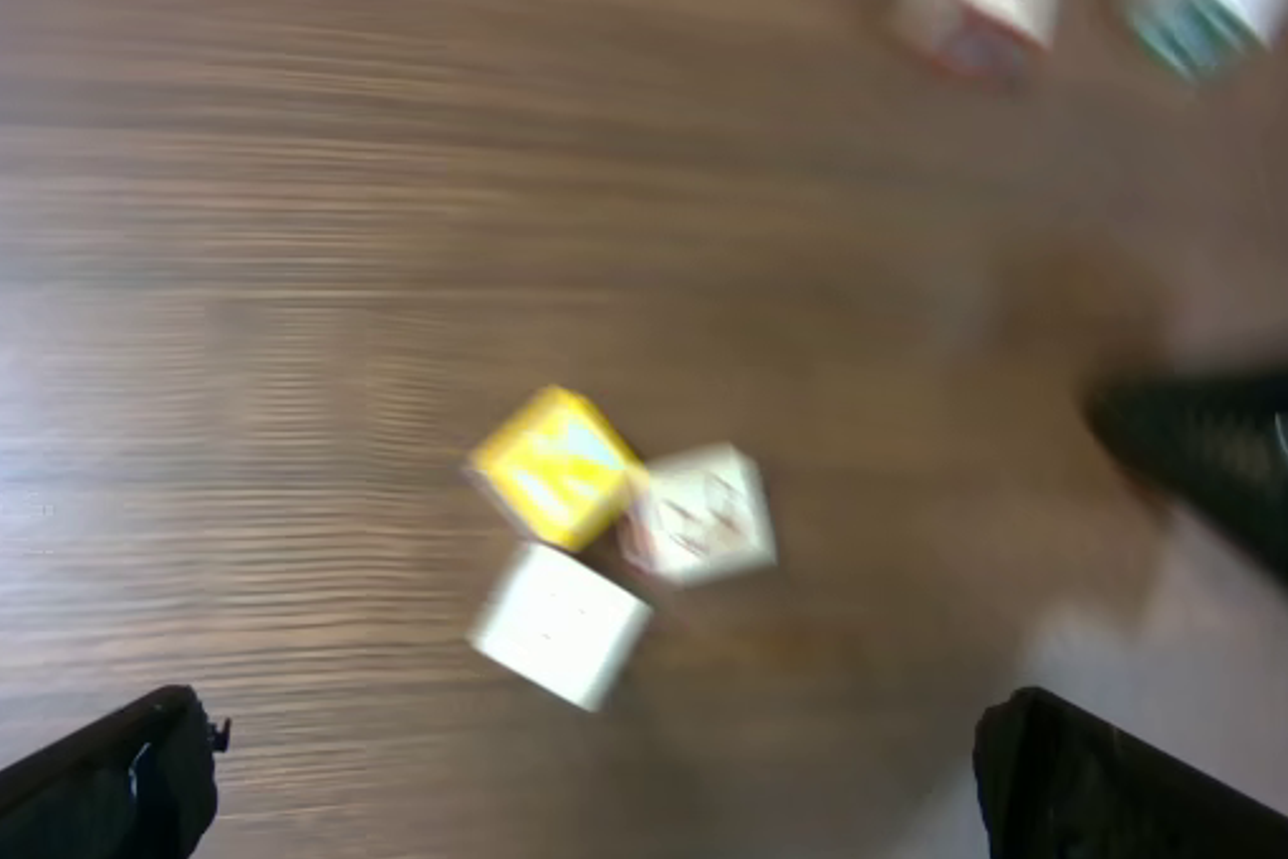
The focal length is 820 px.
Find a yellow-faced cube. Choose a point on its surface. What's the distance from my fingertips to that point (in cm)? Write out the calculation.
Where the fingertips would meet: at (600, 731), depth ≈ 9.5 cm
Yellow-faced cube: at (554, 466), depth ≈ 20.4 cm
Forward = object depth − fingertip depth = 20.4 − 9.5 = 10.9 cm
Right of the fingertips ≈ -1.3 cm
Down from the fingertips ≈ -2.8 cm
Straight-line distance = √(forward² + right² + down²) = √(10.9² + (-1.3)² + (-2.8)²) = 11.3 cm
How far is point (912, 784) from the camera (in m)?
0.25
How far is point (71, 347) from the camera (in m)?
0.21
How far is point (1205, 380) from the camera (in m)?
0.26
